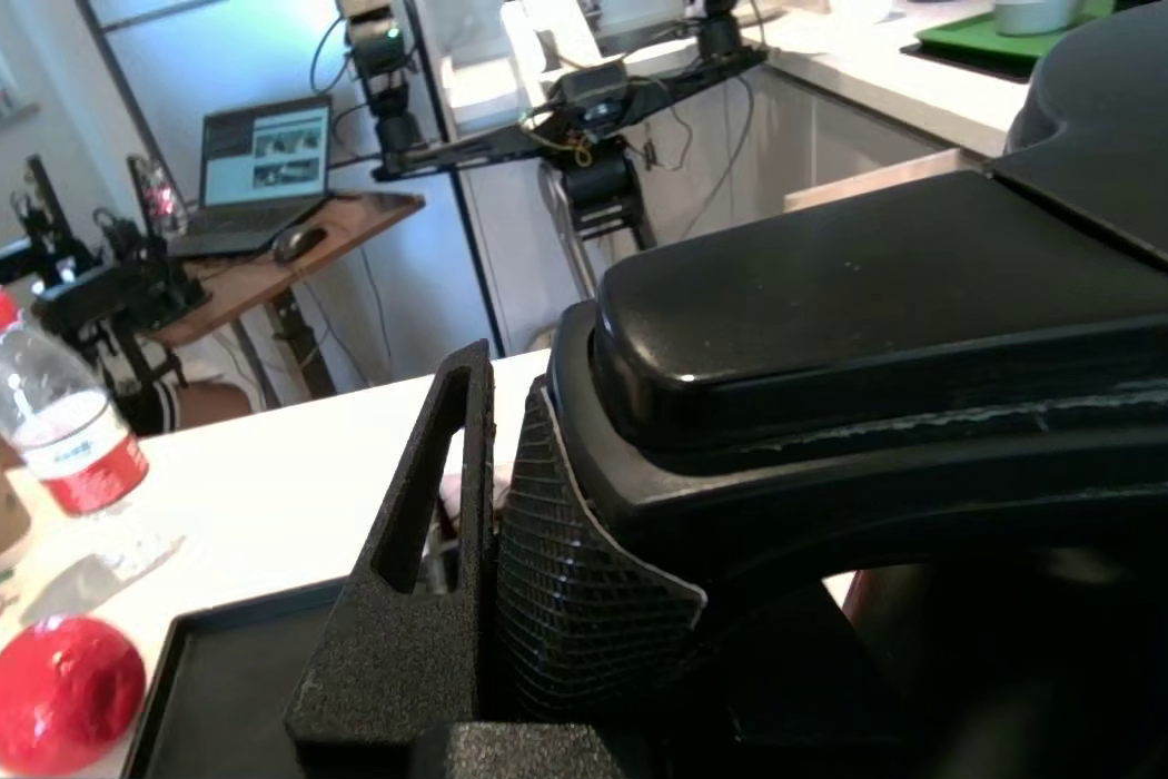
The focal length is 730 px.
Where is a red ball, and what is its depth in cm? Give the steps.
Pixel: (65, 682)
Edges: (6, 647), (108, 749)
Size in pixels = √((108 − 6)² + (749 − 647)²) = 144 px
Real size ≈ 7.5 cm
Depth = focal length × real size ÷ size in pixels = 730 × 7.5 ÷ 144 = 38.0 cm
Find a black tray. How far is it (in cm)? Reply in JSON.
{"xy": [213, 738], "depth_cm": 38.4}
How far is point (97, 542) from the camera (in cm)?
50.2
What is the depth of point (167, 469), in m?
0.620
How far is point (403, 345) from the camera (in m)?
1.949
